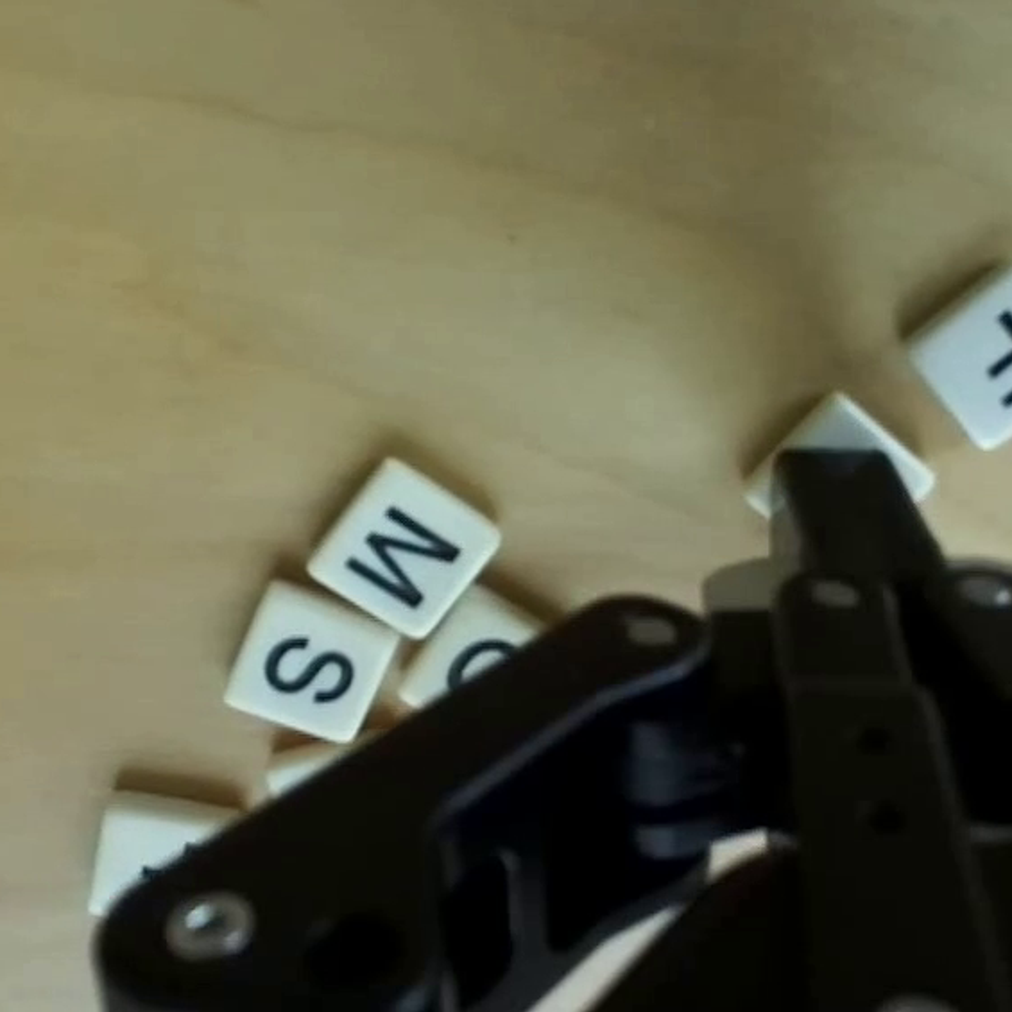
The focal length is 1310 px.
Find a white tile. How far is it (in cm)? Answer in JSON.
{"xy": [409, 545], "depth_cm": 16.6}
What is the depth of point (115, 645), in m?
0.17
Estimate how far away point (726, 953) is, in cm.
8.5
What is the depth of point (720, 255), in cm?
16.1
